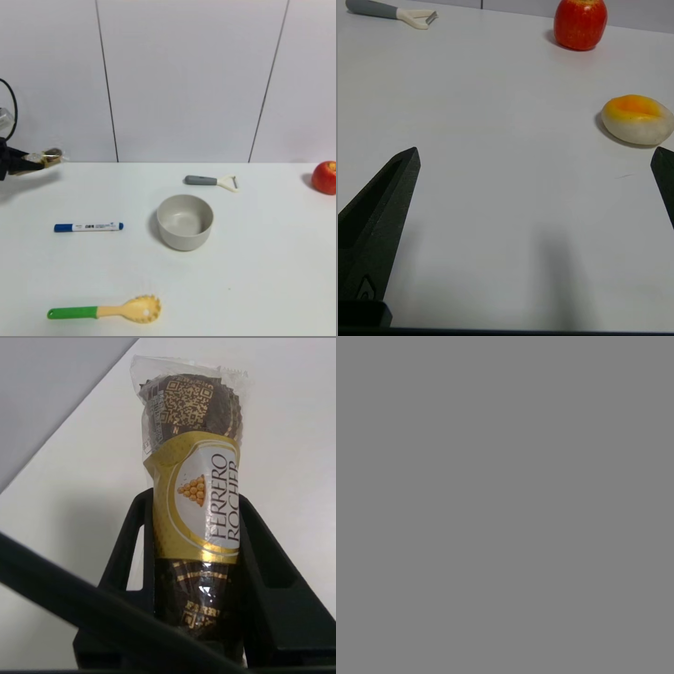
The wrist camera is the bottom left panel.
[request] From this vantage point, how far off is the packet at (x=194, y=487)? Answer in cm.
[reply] 9.0 centimeters.
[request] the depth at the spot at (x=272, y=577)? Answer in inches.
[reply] 3.3 inches.
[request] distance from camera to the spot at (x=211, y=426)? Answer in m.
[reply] 0.097 meters.
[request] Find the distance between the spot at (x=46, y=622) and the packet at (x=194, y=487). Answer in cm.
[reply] 17.5 centimeters.
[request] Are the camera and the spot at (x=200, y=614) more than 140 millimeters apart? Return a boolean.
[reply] False
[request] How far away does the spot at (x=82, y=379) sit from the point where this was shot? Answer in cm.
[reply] 25.9 centimeters.
